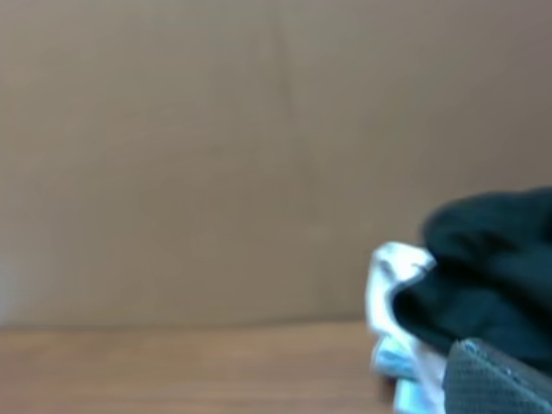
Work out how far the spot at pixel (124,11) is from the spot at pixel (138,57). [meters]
around 0.057 m

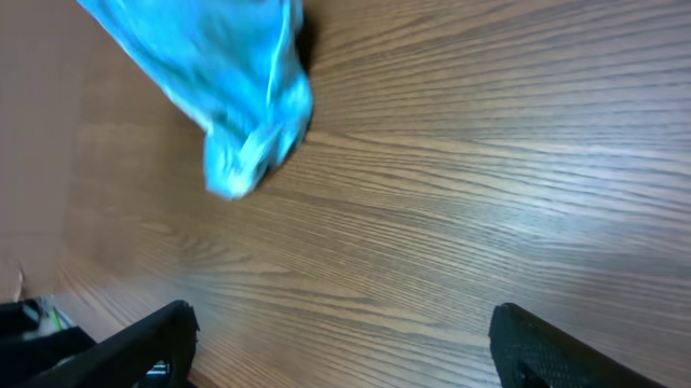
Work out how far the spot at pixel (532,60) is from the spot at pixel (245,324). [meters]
around 0.426 m

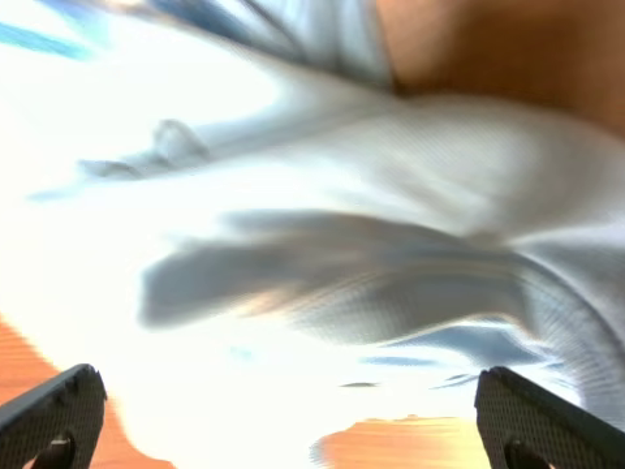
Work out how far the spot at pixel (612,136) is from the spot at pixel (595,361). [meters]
around 0.082 m

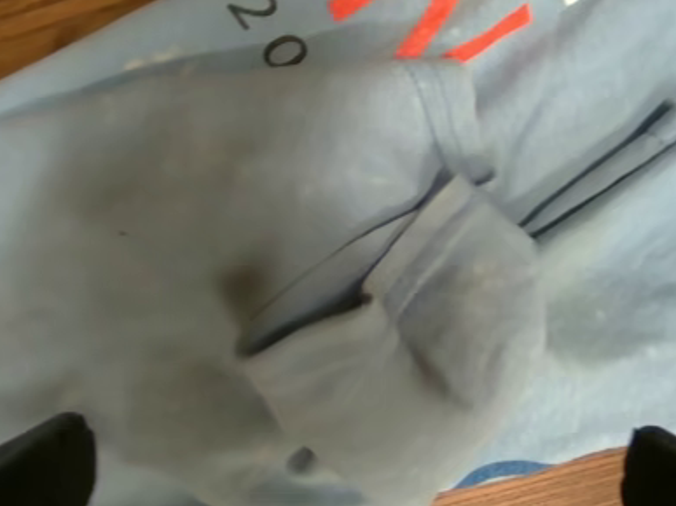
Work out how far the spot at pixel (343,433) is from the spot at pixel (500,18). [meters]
around 0.154 m

